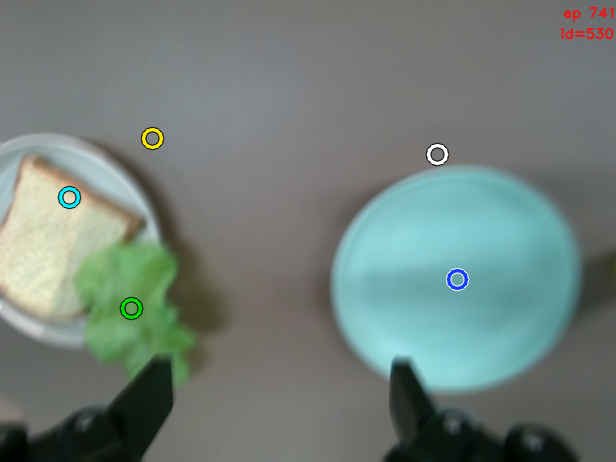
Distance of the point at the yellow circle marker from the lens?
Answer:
342mm.
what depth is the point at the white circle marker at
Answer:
317mm.
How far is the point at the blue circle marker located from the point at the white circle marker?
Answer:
112mm.
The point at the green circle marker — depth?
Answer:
338mm.
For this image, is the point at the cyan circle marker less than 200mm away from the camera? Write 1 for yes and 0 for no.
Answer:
0
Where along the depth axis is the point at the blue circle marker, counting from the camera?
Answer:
333mm.
